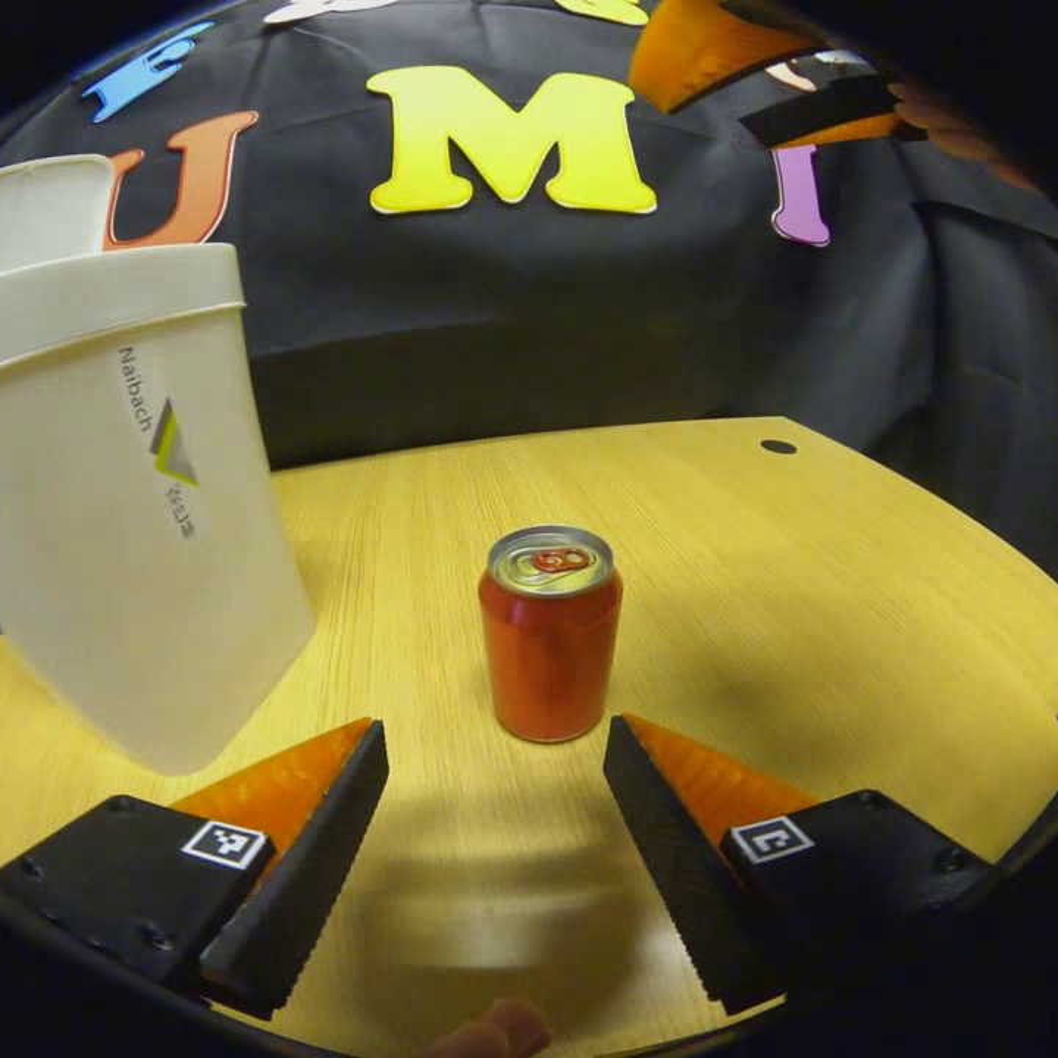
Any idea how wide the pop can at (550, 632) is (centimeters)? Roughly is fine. 5 cm.
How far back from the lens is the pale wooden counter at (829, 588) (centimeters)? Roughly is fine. 32 cm.
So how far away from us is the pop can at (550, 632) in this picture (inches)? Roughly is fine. 7 in.
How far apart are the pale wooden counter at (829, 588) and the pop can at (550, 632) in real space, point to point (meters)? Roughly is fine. 0.29 m.
